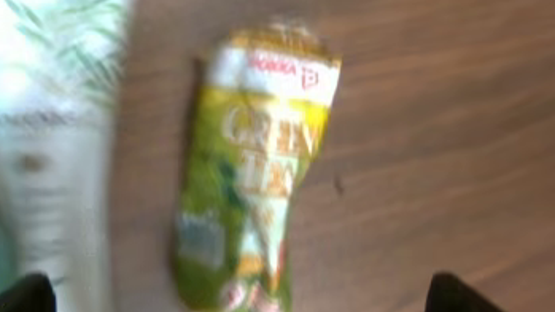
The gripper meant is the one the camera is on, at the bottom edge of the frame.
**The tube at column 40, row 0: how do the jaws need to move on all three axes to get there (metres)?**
Left 0.078 m, up 0.023 m, forward 0.142 m.

